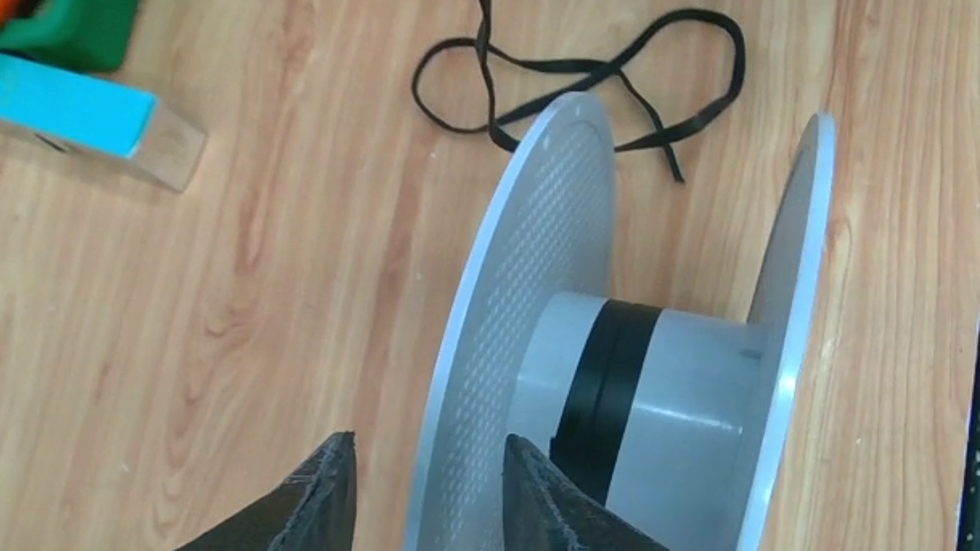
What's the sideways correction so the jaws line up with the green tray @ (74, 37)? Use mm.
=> 222 left
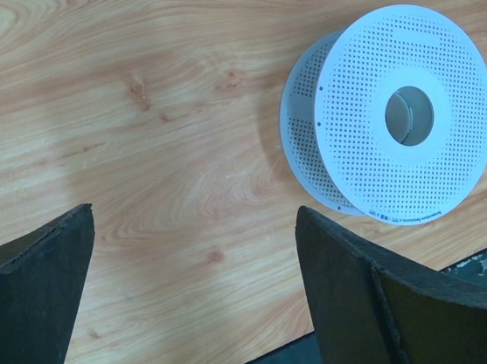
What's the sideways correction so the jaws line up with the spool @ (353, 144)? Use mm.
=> 136 right
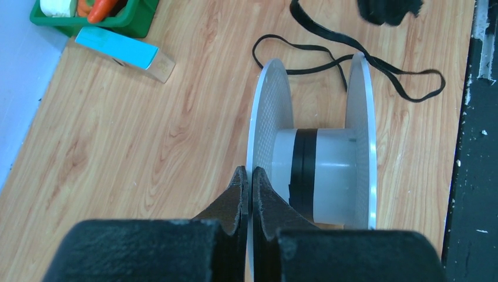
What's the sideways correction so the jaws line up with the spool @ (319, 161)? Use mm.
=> 47 right
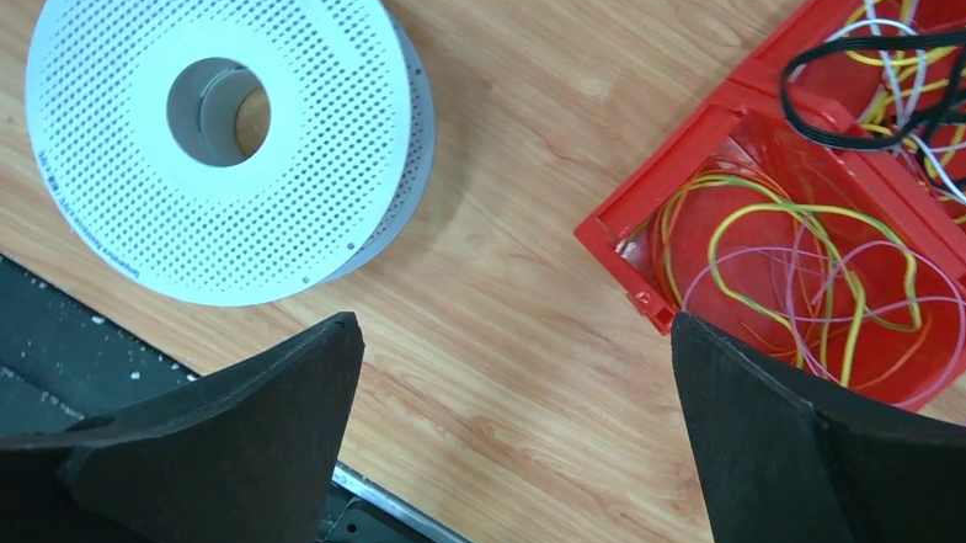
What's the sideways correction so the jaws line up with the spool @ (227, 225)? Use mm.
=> 143 left
